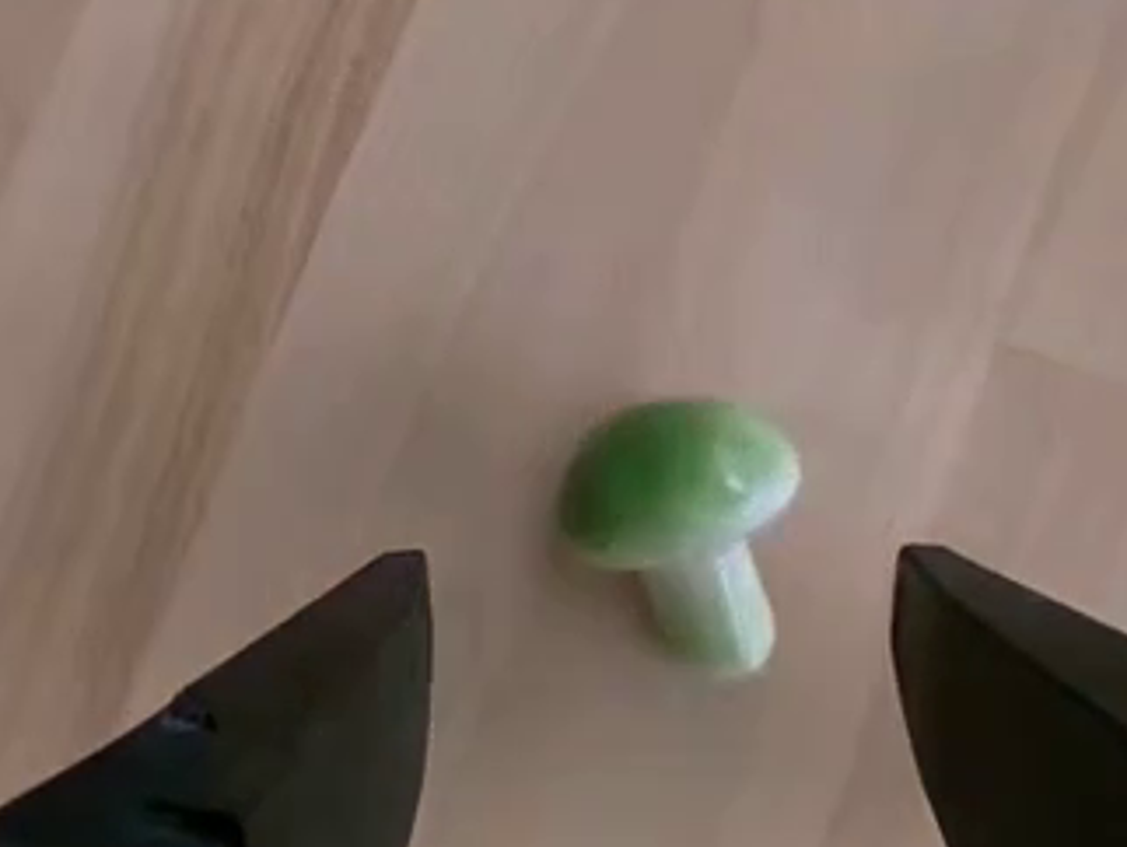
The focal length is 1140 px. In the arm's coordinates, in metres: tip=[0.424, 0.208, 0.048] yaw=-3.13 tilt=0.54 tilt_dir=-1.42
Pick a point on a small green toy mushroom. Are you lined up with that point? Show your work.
Small green toy mushroom: pixel (677, 519)
Where the gripper would land: (642, 614)
Offset right in the picture ≈ 0.003 m
Offset up in the picture ≈ 0.010 m
Picture right, in the arm's axes = (cos(yaw), sin(yaw)) = (cos(-3.13), sin(-3.13)) = (-1.000, -0.012)
Picture up, in the arm's axes = (-sin(yaw), cos(yaw)) = (0.012, -1.000)
Move = offset right × picture right + offset up × picture up = 0.003 × (-1.000, -0.012) + 0.010 × (0.012, -1.000) = (-0.003, -0.010) m
New position = tip + move = (0.424, 0.208) + (-0.003, -0.010) = (0.421, 0.198) m
Distance to move = √((-0.003)² + (-0.010)²) = 0.010 m
Lined up (within 0.02 m)? 0.010 < 0.02, so yes
